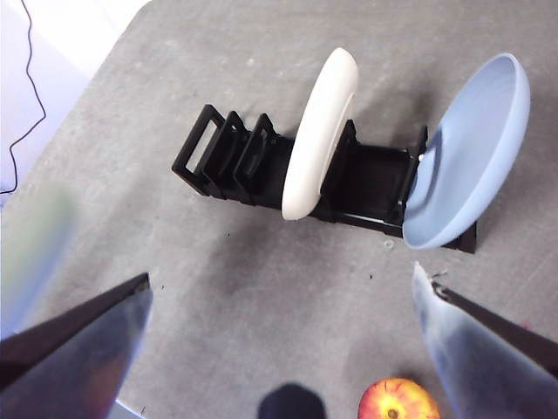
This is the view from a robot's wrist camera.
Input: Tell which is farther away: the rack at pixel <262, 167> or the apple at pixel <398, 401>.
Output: the rack
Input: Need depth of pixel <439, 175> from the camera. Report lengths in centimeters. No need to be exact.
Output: 47cm
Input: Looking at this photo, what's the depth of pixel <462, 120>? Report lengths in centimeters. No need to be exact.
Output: 44cm
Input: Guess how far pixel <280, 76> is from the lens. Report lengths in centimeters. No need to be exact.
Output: 68cm
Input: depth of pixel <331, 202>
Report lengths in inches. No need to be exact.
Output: 19in
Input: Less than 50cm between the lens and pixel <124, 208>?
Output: no
